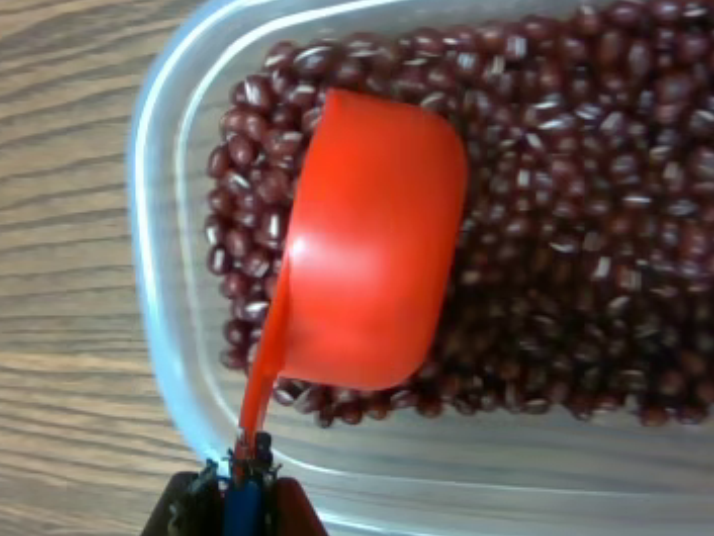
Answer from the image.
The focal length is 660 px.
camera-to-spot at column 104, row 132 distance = 8.2 inches
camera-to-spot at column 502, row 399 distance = 6.6 inches
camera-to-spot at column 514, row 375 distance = 6.5 inches
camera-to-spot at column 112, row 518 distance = 9.4 inches
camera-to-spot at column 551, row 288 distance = 6.3 inches
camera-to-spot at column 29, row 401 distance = 9.3 inches
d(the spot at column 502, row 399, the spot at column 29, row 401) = 6.9 inches
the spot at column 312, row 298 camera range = 4.9 inches
